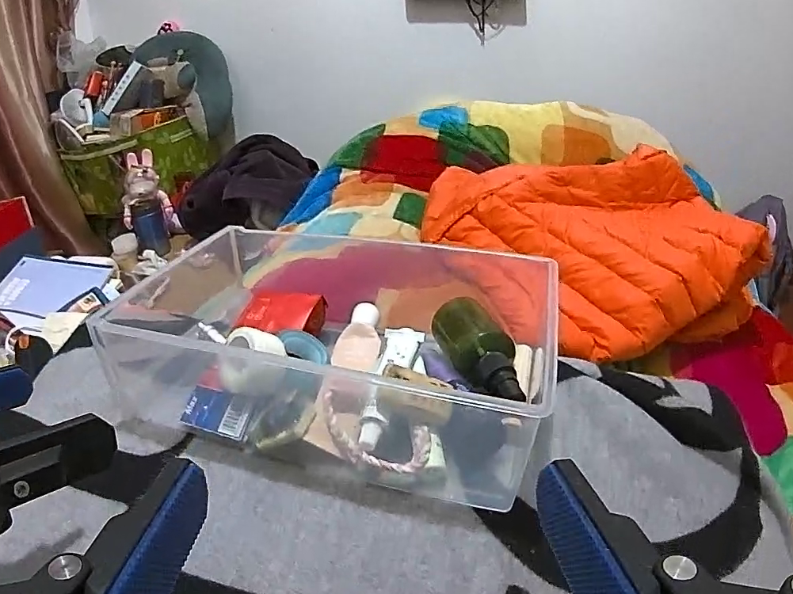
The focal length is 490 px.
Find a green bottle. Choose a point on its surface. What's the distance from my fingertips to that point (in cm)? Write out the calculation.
Where the fingertips would meet: pixel (371, 475), depth ≈ 12.9 cm
Green bottle: pixel (470, 338), depth ≈ 29.8 cm
Forward = object depth − fingertip depth = 29.8 − 12.9 = 16.9 cm
Right of the fingertips ≈ 6.2 cm
Down from the fingertips ≈ -3.8 cm
Total distance = √(forward² + right² + down²) = √(16.9² + 6.2² + (-3.8)²) = 18.4 cm
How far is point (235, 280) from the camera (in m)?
0.40
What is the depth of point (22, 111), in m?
1.37
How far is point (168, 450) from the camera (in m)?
0.28
